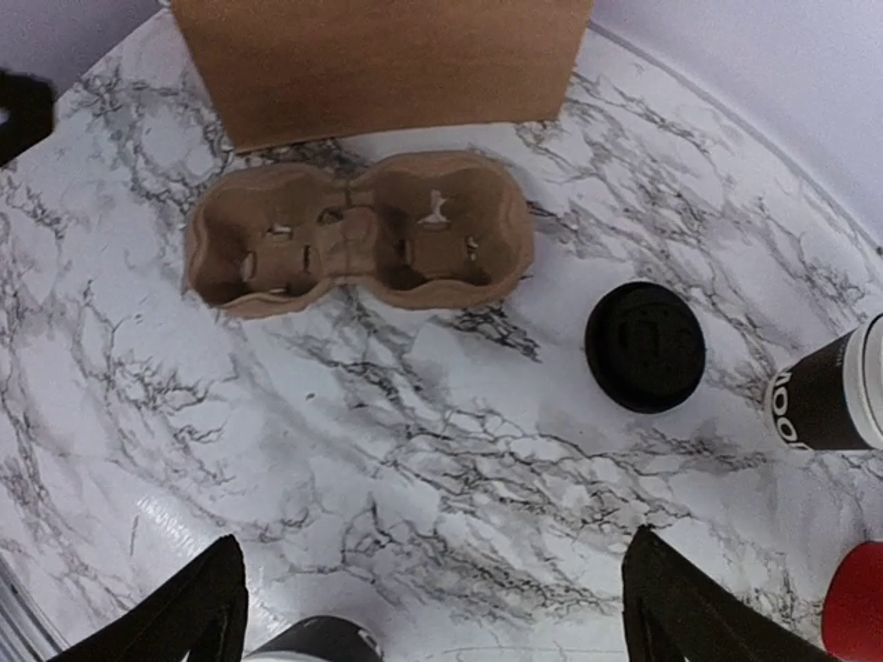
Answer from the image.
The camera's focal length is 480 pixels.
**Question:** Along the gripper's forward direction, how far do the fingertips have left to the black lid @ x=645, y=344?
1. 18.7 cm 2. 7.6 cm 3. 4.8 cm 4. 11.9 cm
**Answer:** 1. 18.7 cm

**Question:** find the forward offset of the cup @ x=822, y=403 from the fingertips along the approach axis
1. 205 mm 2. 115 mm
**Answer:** 2. 115 mm

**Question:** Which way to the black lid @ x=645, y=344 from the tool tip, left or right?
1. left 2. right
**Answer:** 2. right

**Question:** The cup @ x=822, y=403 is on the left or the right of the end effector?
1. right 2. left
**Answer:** 1. right

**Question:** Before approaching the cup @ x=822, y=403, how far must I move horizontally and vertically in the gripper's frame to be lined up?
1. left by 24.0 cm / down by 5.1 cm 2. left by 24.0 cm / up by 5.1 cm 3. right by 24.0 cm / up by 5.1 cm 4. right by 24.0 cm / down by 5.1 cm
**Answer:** 4. right by 24.0 cm / down by 5.1 cm

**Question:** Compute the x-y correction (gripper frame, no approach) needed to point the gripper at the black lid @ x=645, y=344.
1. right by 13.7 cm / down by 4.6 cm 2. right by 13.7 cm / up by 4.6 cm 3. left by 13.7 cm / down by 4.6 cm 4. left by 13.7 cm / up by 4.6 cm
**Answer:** 1. right by 13.7 cm / down by 4.6 cm

